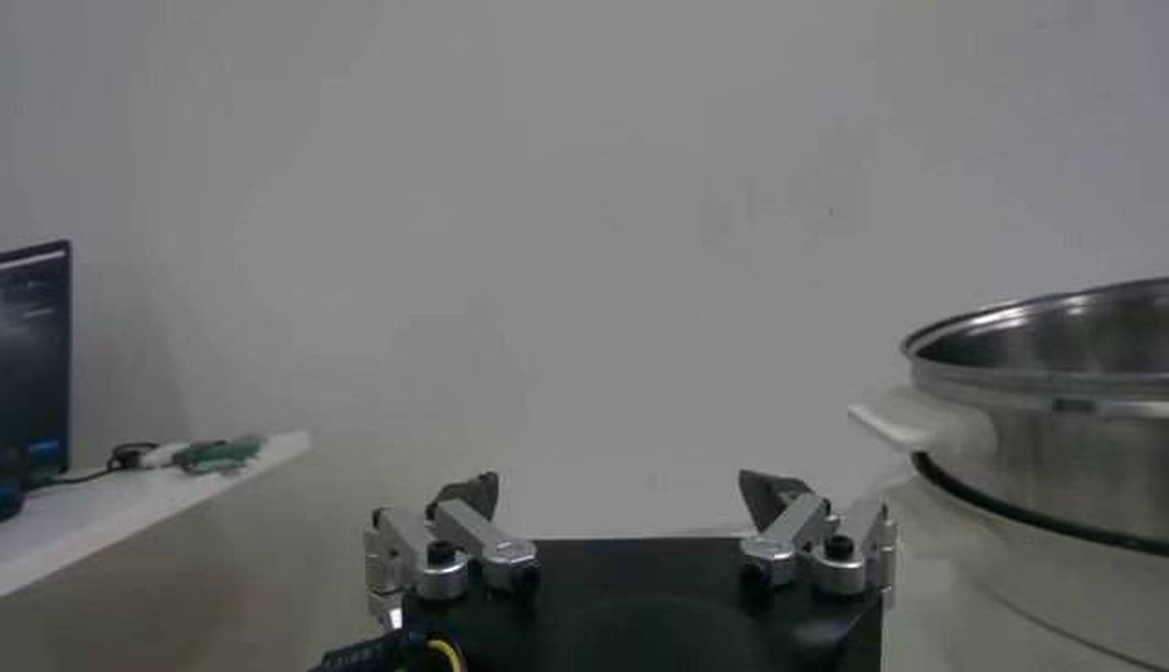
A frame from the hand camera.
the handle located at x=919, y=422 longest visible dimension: 8cm.
